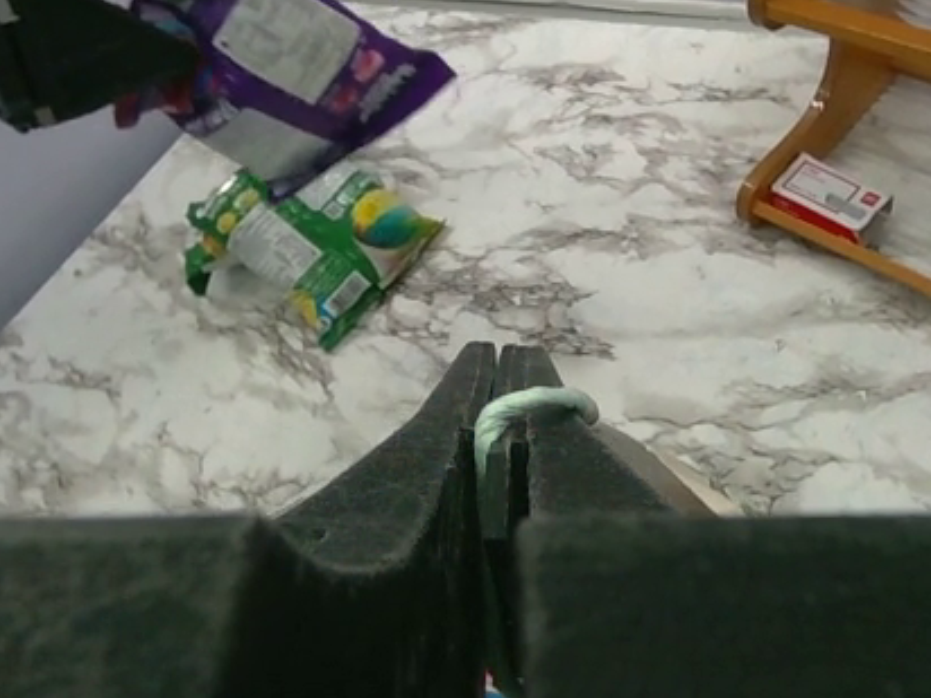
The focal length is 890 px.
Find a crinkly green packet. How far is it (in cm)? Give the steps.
Position in the image: (335, 245)
Edge pixels: (209, 201), (393, 281)
Apparent size = sqrt((393 - 209)^2 + (281 - 201)^2) = 201 px
Real size: about 14.5 cm
Depth = focal length * real size / apparent size = 890 * 14.5 / 201 = 64.2 cm
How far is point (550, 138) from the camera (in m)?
0.727
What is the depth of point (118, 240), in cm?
81.3
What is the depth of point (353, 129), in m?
0.489
